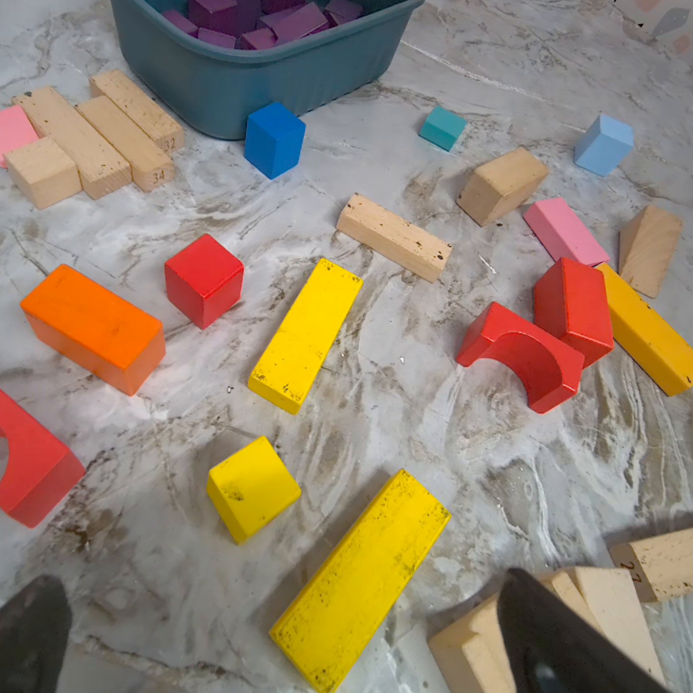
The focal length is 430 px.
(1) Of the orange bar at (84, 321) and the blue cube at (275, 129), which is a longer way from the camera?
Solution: I think the blue cube.
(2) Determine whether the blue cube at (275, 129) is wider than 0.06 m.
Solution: No.
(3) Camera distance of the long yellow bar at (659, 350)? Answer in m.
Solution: Maybe 0.269 m.
